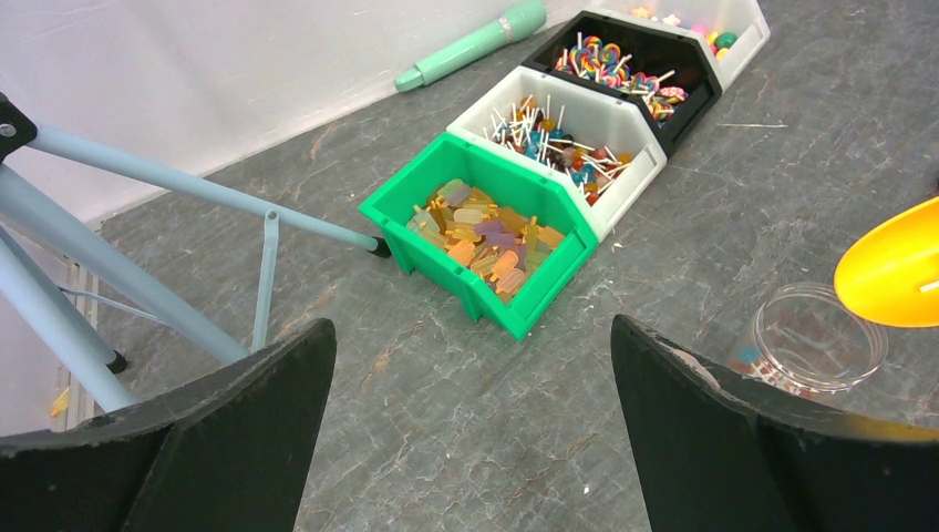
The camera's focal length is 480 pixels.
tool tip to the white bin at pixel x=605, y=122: 38.9cm
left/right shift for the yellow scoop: 21.5cm right
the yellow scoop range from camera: 24.4cm
